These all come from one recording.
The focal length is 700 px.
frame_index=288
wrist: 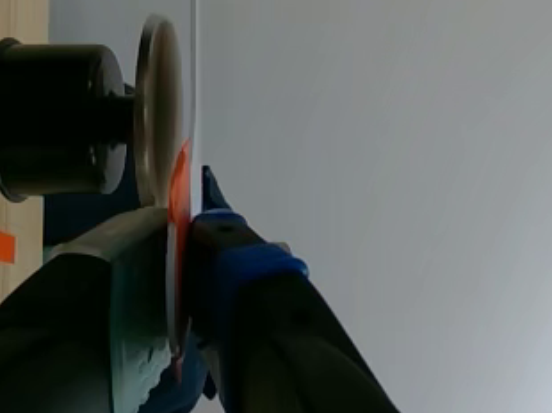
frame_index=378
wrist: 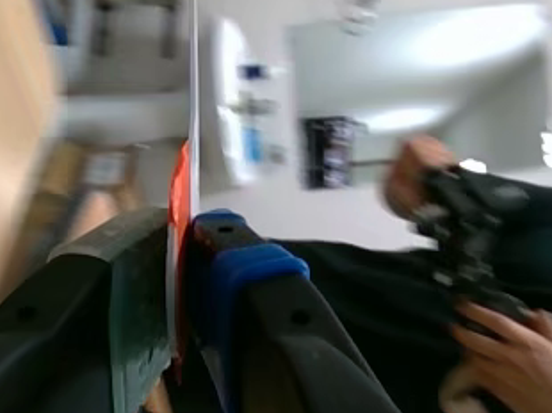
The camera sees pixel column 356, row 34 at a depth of 2.5 metres.
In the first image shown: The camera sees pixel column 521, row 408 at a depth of 1.4 metres.
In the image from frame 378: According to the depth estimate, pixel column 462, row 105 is 2.7 metres from the camera.
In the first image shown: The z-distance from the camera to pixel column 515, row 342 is 1.3 metres.
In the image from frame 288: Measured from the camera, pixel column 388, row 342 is 1.3 metres away.
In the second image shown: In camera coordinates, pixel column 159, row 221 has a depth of 0.1 metres.
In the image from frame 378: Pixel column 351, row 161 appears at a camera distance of 2.7 metres.
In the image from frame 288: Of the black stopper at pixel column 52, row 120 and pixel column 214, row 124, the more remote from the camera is pixel column 214, row 124.
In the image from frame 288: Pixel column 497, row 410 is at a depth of 1.4 metres.
